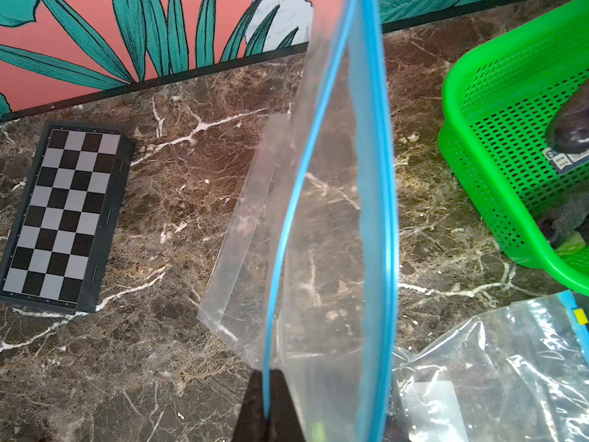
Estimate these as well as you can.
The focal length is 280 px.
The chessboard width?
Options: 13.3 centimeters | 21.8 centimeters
13.3 centimeters
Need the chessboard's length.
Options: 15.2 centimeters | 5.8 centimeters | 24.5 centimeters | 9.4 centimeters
24.5 centimeters
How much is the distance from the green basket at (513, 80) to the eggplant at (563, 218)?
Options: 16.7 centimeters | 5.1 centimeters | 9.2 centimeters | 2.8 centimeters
16.7 centimeters
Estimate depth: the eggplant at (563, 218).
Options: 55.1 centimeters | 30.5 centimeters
30.5 centimeters
